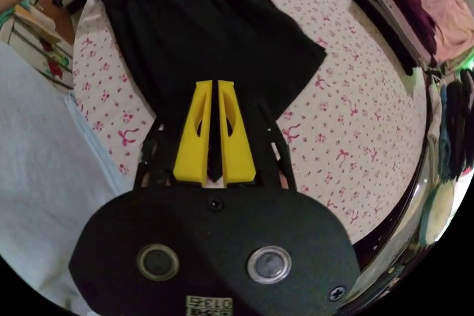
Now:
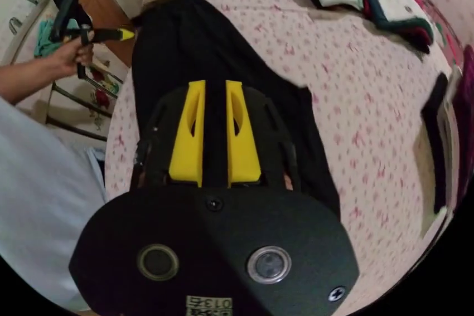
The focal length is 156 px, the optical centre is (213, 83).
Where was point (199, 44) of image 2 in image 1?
out of view
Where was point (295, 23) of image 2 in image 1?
out of view
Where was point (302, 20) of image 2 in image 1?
out of view
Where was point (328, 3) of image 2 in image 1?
out of view
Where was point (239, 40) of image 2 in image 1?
out of view
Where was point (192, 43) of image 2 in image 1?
out of view
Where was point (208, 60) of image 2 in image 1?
out of view
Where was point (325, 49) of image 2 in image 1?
out of view
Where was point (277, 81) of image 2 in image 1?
out of view
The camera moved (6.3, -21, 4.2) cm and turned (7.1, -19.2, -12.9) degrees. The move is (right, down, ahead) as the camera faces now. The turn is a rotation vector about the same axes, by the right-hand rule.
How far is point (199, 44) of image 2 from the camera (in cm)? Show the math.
Same point in image 1: out of view, so can't triangulate
Depth ≈ 33.3 cm
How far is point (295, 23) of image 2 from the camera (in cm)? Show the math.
Same point in image 1: out of view, so can't triangulate
Depth ≈ 34.1 cm
